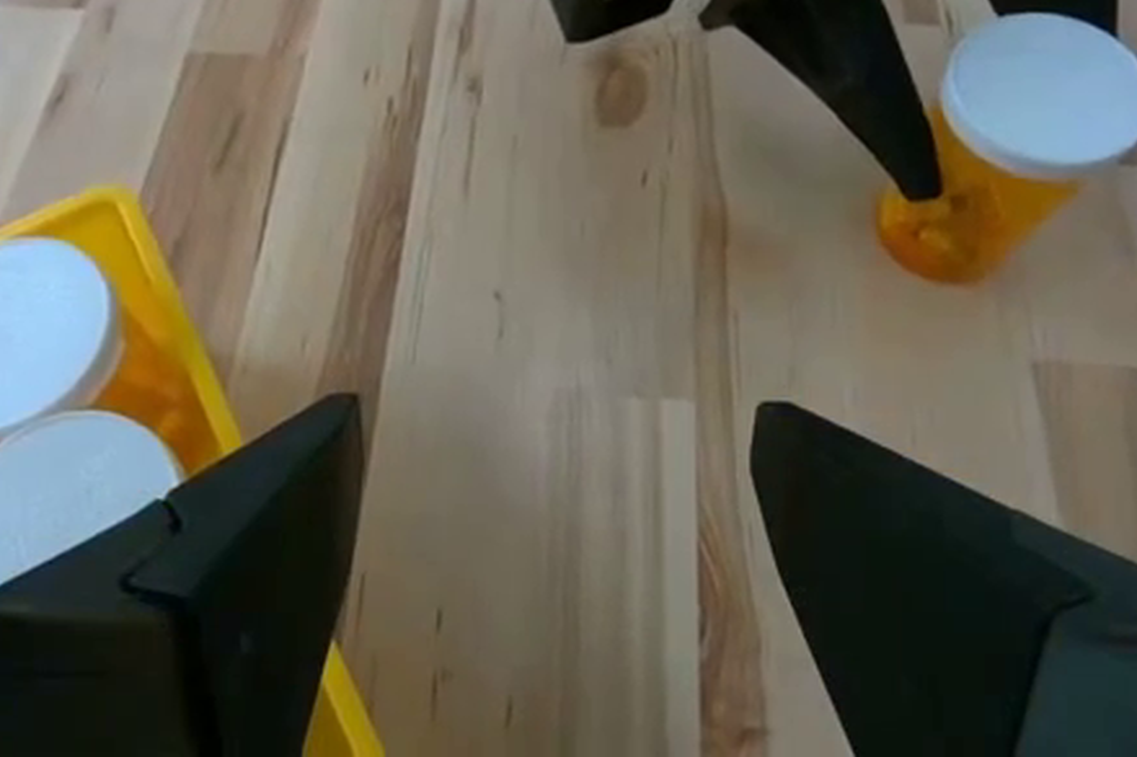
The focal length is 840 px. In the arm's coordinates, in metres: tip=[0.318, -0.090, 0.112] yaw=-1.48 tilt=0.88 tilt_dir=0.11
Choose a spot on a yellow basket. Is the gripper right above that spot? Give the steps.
Yellow basket: pixel (94, 218)
Where the gripper would land: (546, 615)
Offset right in the picture ≈ -0.109 m
Offset up in the picture ≈ 0.081 m
Picture right, in the arm's axes = (cos(yaw), sin(yaw)) = (cos(-1.48), sin(-1.48)) = (0.091, -0.996)
Picture up, in the arm's axes = (-sin(yaw), cos(yaw)) = (0.996, 0.091)
Move = offset right × picture right + offset up × picture up = -0.109 × (0.091, -0.996) + 0.081 × (0.996, 0.091) = (0.071, 0.116) m
Goal = tip + move = (0.318, -0.090) + (0.071, 0.116) = (0.389, 0.026) m
Distance to move = √(0.071² + 0.116²) = 0.136 m
Lined up (within 0.02 m)? 0.136 ≥ 0.02, so no
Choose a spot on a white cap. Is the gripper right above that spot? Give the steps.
White cap: pixel (1047, 89)
Where the gripper would land: (546, 615)
Offset right in the picture ≈ 0.121 m
Offset up in the picture ≈ 0.105 m
Picture right, in the arm's axes = (cos(yaw), sin(yaw)) = (cos(-1.48), sin(-1.48)) = (0.091, -0.996)
Picture up, in the arm's axes = (-sin(yaw), cos(yaw)) = (0.996, 0.091)
Move = offset right × picture right + offset up × picture up = 0.121 × (0.091, -0.996) + 0.105 × (0.996, 0.091) = (0.116, -0.111) m
Goal = tip + move = (0.318, -0.090) + (0.116, -0.111) = (0.434, -0.201) m
Distance to move = √(0.116² + (-0.111)²) = 0.161 m
Lined up (within 0.02 m)? 0.161 ≥ 0.02, so no
